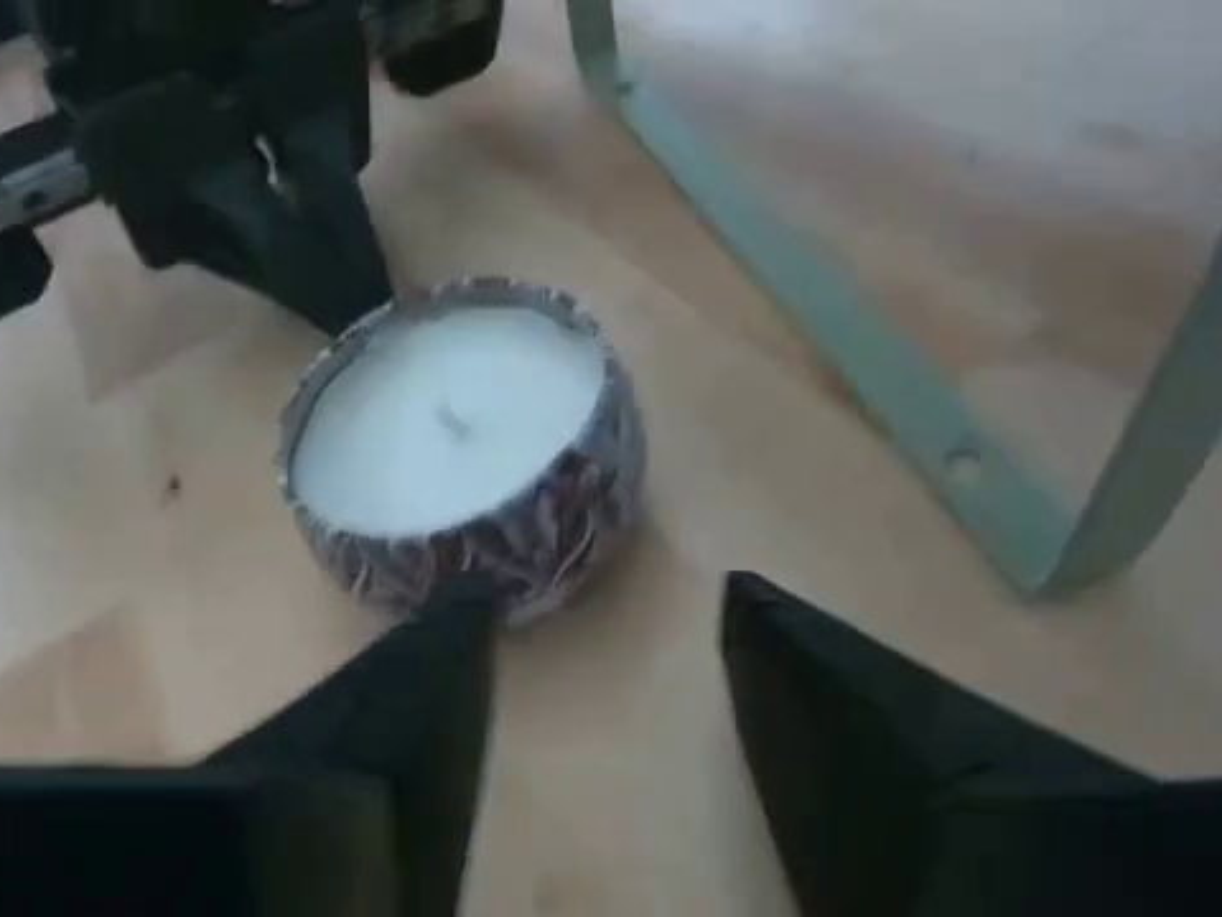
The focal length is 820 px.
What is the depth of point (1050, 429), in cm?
14.3
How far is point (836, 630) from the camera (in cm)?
8.4
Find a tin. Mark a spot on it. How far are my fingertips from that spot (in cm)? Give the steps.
Where the fingertips would meet: at (616, 601), depth ≈ 10.9 cm
Tin: at (456, 447), depth ≈ 12.9 cm
Forward = object depth - fingertip depth = 12.9 - 10.9 = 2.0 cm
Right of the fingertips ≈ -2.3 cm
Down from the fingertips ≈ -2.1 cm
Total distance = sqrt(forward^2 + right^2 + down^2) = sqrt(2.0^2 + (-2.3)^2 + (-2.1)^2) = 3.7 cm
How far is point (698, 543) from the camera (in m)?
0.146
